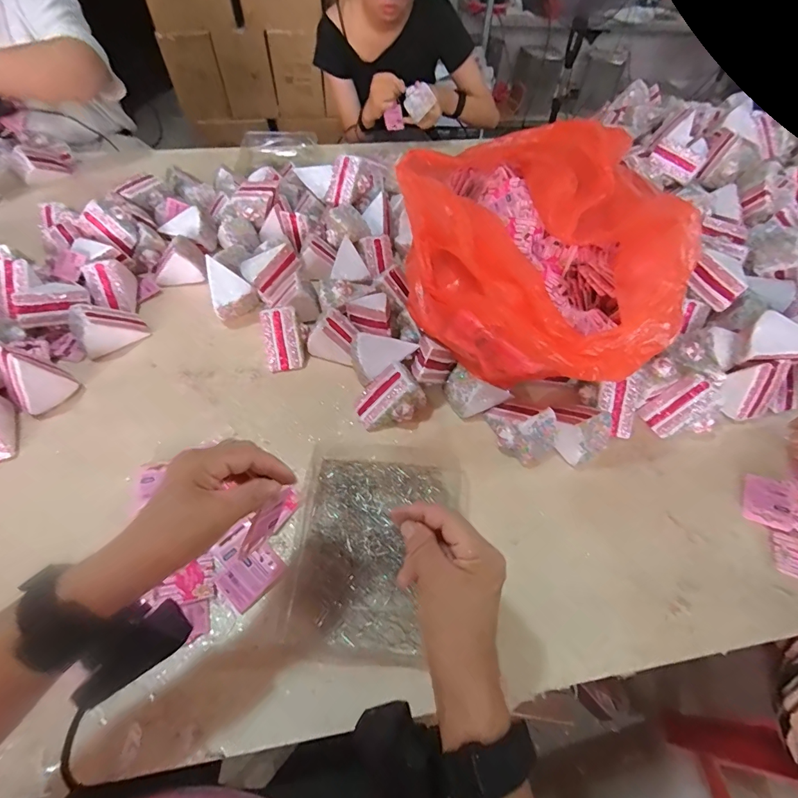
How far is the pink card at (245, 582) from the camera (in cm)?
42.7
